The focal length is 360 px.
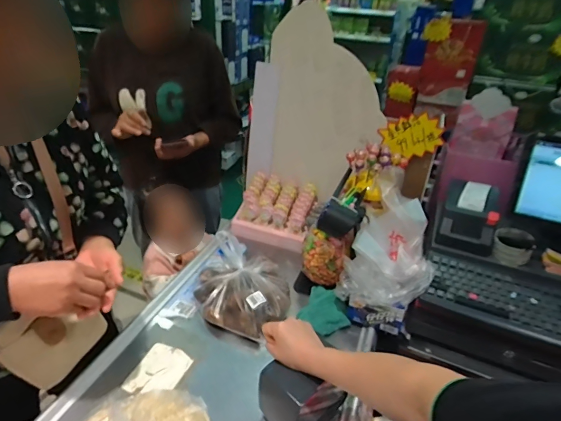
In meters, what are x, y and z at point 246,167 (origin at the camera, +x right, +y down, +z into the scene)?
(-0.114, -0.143, 1.220)

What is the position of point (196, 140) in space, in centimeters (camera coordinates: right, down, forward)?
(-27.3, -22.7, 118.0)

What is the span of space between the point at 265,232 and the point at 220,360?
1.395ft

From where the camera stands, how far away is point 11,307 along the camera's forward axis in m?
0.518

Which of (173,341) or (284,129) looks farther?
(284,129)

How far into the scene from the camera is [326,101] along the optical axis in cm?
108.8

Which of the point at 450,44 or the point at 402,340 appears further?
the point at 450,44

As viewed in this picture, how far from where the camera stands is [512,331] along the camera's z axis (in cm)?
71.4

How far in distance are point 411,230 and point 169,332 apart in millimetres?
618

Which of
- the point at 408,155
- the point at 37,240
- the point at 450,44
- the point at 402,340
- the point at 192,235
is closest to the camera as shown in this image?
the point at 37,240

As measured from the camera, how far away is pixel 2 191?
57.2cm

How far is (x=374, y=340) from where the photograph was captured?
810 millimetres

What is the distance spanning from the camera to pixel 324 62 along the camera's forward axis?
1.036m

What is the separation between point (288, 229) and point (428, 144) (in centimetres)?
46.9

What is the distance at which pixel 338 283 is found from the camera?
839 mm

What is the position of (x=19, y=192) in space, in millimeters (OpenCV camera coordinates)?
(-434, -30, 601)

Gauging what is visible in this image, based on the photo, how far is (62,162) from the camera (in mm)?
675

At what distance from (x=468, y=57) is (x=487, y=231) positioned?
2.026 m

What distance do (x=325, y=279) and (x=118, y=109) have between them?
870 mm

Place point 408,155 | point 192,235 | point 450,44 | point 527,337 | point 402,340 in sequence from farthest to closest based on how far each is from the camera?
point 450,44 → point 192,235 → point 408,155 → point 402,340 → point 527,337

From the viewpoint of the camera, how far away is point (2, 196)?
0.570 m

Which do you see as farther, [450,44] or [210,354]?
[450,44]

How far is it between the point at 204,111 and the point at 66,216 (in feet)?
2.211
